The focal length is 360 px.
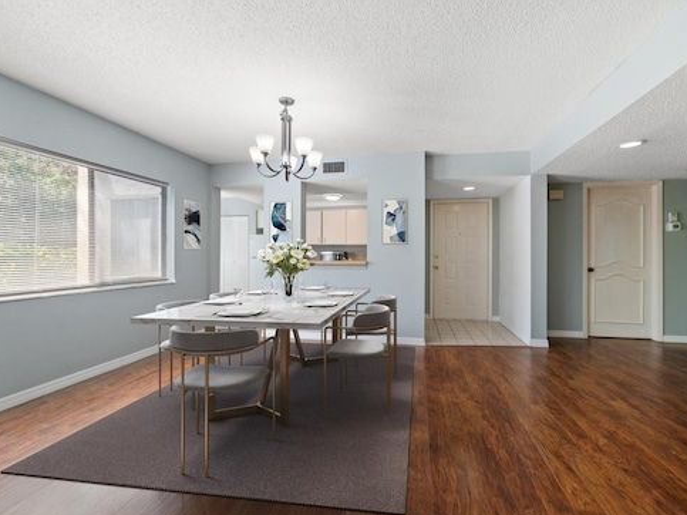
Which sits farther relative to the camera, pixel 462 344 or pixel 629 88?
pixel 462 344

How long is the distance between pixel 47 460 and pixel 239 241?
6.31 m

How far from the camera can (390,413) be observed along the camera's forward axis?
8.71 feet

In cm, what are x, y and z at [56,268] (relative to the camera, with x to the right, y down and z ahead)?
(-263, 10, 340)

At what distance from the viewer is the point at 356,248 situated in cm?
727

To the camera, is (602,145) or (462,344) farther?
(462,344)

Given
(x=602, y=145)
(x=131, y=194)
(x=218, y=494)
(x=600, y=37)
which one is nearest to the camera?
(x=218, y=494)

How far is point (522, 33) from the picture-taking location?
7.12 ft

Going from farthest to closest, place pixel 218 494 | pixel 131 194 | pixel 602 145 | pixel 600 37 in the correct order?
pixel 131 194 → pixel 602 145 → pixel 600 37 → pixel 218 494

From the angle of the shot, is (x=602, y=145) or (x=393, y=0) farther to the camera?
(x=602, y=145)

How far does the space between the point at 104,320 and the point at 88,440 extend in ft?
5.67

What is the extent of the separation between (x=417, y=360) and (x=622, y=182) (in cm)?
396

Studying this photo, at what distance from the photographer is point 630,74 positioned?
2.36m

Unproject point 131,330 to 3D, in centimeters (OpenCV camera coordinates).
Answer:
(-234, 82, 408)

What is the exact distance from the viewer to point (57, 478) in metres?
1.94

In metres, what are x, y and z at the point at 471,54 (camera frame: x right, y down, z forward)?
(0.89, -1.40, 2.42)

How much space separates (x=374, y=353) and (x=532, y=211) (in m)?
3.22

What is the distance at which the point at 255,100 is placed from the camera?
3.24 m

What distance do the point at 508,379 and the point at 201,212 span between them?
15.0 feet

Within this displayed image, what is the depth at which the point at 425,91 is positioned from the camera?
3.01m

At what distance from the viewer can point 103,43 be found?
2423 millimetres

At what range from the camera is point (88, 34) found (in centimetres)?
234

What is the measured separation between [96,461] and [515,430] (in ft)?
8.49
